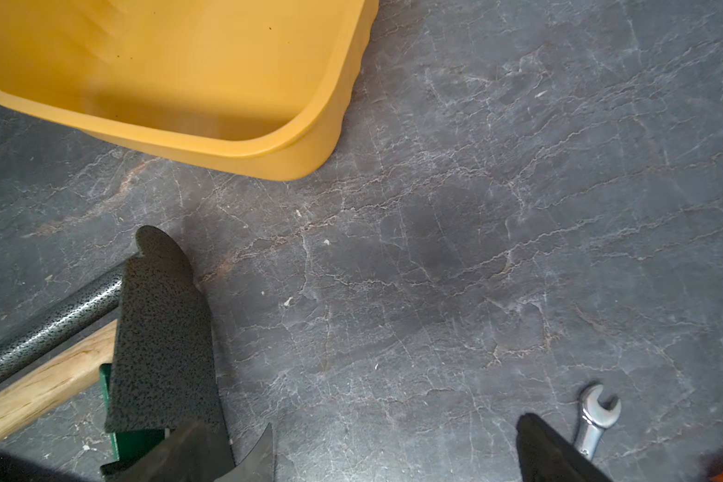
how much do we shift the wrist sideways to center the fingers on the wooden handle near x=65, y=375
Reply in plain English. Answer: The side offset from the fingertips to the wooden handle works out to 18.8 cm left.
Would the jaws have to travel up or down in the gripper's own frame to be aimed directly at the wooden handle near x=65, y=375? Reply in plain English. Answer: In the tool frame, pointing straight at the wooden handle near x=65, y=375 requires the gripper to move down.
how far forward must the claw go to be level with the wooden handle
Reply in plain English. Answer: The gripper's remaining advance to be level with the wooden handle is 8.5 cm.
